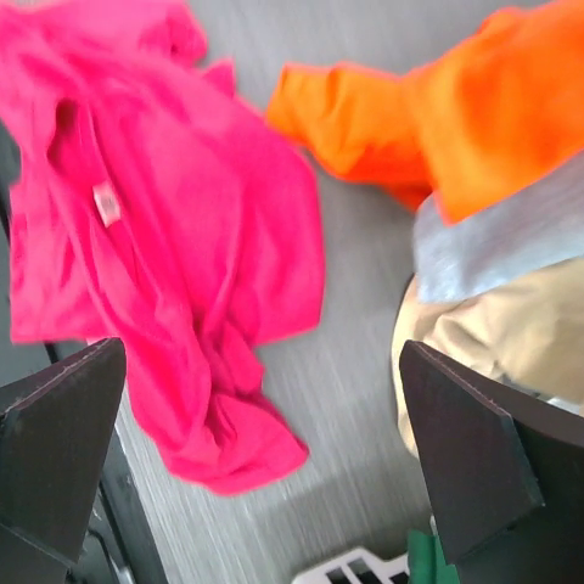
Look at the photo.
tool tip to the t-shirt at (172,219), distance please
Answer: 11 inches
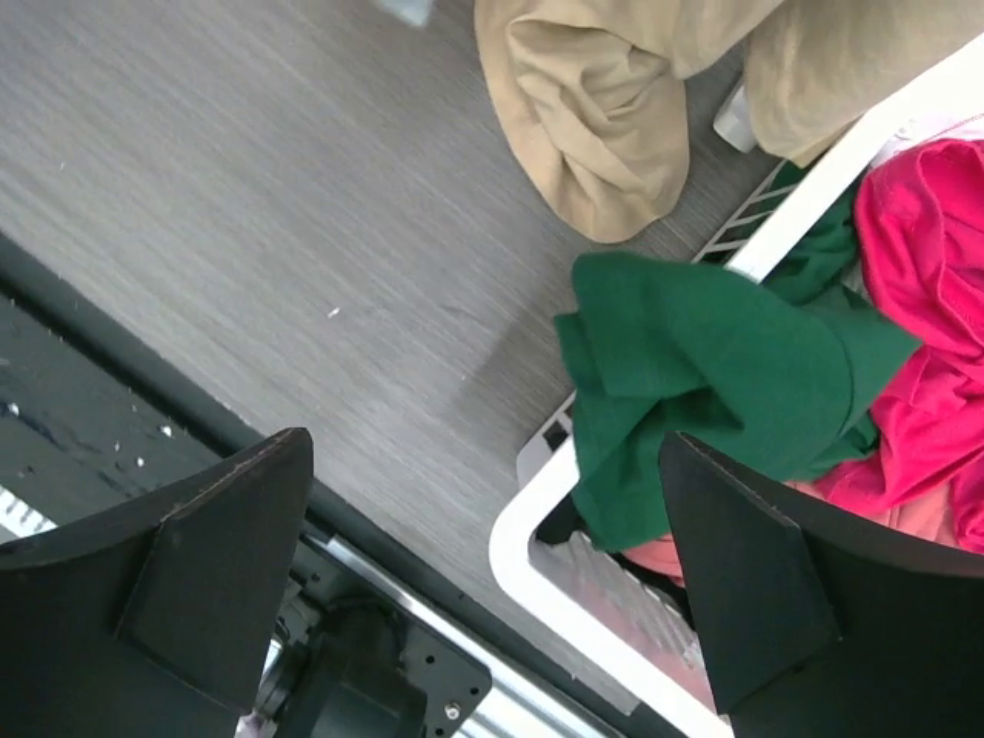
tool tip to the t-shirt at (938,277), distance please
Answer: 9 inches
